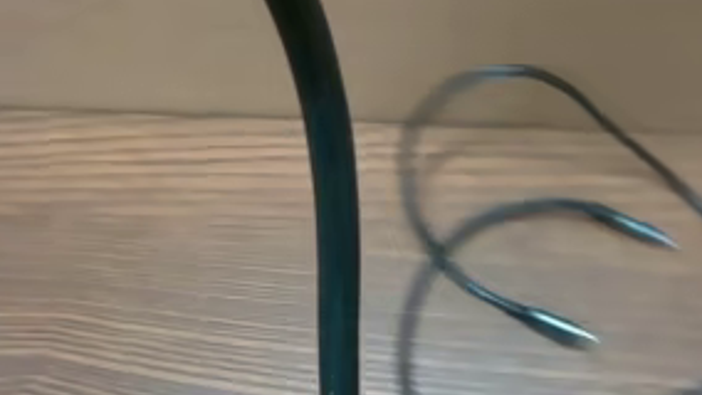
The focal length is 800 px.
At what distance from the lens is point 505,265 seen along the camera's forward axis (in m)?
0.412

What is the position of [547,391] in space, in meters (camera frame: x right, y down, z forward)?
(0.092, 0.091, 0.377)

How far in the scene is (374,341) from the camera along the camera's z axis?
1.307ft

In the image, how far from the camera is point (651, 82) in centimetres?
40.9

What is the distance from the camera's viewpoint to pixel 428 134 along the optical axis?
18.06 inches

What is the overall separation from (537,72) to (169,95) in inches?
8.29

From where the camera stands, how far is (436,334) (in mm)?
397

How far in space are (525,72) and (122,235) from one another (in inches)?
9.24

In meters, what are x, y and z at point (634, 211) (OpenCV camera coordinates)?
(0.149, 0.007, 0.420)

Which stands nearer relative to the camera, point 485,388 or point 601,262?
point 485,388

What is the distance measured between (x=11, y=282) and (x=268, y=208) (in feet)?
0.474

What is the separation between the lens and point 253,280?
1.385ft

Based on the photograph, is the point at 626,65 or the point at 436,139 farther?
the point at 436,139

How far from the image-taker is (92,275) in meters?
0.434

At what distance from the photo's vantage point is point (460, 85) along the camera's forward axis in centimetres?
43.0

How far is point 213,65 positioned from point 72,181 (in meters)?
0.110

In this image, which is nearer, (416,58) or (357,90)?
(416,58)
